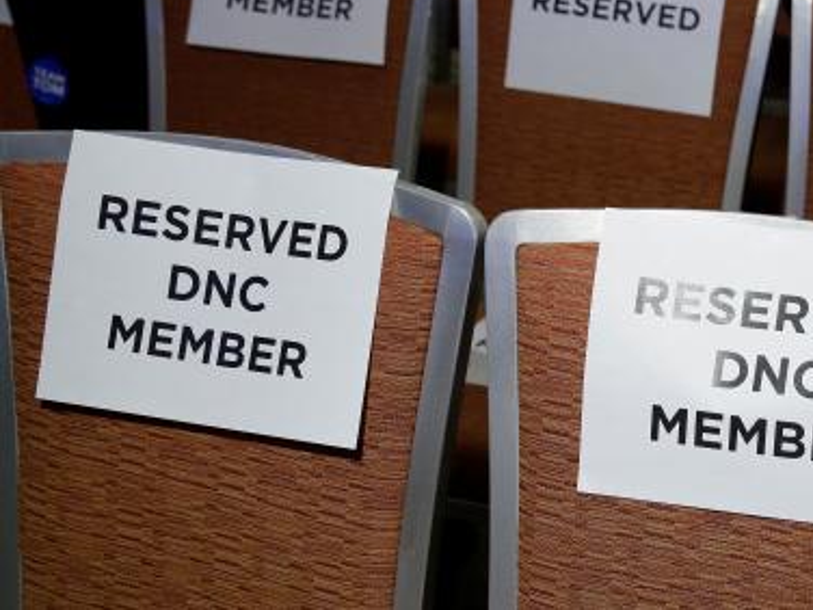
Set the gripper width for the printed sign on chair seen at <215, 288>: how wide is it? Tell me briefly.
0.28 m or so.
